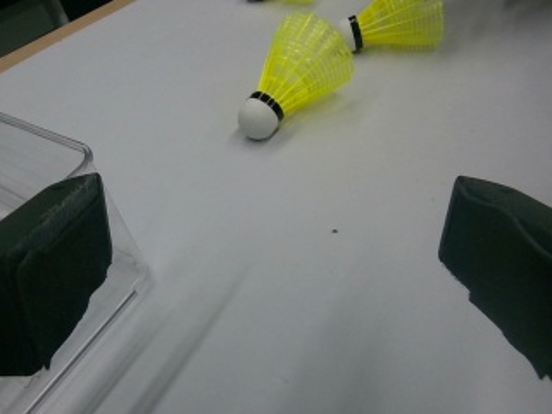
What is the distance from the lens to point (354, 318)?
0.535ft

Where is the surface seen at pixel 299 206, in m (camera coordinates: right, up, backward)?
(0.012, 0.000, -0.209)

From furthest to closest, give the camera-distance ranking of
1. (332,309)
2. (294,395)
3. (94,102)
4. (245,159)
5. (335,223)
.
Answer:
(94,102) > (245,159) > (335,223) > (332,309) > (294,395)

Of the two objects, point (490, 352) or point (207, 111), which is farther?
point (207, 111)

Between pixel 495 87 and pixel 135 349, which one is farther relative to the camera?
pixel 495 87

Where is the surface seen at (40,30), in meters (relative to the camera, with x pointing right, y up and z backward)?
(-1.033, 0.777, -1.560)

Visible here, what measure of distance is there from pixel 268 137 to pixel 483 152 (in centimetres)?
12.9

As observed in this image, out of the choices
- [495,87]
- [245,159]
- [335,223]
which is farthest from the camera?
[495,87]

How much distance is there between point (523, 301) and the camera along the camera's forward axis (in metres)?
0.073

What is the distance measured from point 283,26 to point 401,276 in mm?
179

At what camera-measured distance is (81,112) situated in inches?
11.73

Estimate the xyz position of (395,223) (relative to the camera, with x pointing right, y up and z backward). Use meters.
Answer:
(0.061, -0.008, -0.196)

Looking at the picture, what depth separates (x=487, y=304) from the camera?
0.270ft

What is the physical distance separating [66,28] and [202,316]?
500 mm

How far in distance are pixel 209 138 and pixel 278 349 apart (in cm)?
15.6

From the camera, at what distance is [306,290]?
173 millimetres

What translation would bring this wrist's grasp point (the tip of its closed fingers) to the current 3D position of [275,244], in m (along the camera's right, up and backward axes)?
(-0.002, -0.017, -0.081)

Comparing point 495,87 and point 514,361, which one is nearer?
point 514,361

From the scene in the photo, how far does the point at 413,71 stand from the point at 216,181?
182 millimetres

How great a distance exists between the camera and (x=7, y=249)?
59 mm

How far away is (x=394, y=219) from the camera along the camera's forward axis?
19.8 cm

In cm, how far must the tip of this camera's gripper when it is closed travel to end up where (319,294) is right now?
7.3

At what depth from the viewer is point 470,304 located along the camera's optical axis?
0.538 feet

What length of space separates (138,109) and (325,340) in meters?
0.231

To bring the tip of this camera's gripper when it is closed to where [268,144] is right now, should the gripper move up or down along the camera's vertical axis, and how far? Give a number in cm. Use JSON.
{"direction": "up", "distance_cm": 4.4}

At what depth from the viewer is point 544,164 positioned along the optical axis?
0.713 ft

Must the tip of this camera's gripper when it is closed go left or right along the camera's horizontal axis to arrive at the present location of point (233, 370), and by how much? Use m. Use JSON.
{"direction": "left", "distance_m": 0.019}
